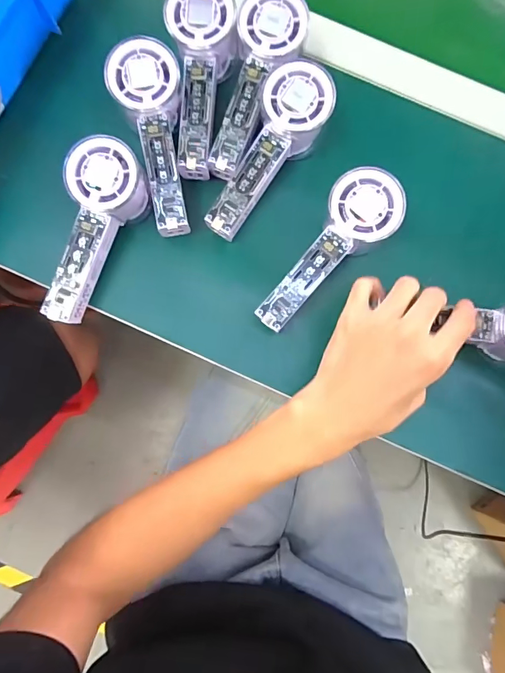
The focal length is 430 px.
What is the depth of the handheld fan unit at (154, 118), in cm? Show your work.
Endpoints: (130, 38), (186, 234)
Physical size ≈ 17.0 cm
Apparent size = √((186 - 130)² + (234 - 38)²) = 204 px
Depth = focal length × physical size / apparent size = 430 × 17.0 / 204 = 35.8 cm
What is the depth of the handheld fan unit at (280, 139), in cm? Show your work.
Endpoints: (320, 65), (218, 235)
Physical size ≈ 16.8 cm
Apparent size = √((320 - 218)² + (235 - 65)²) = 198 px
Depth = focal length × physical size / apparent size = 430 × 16.8 / 198 = 36.5 cm
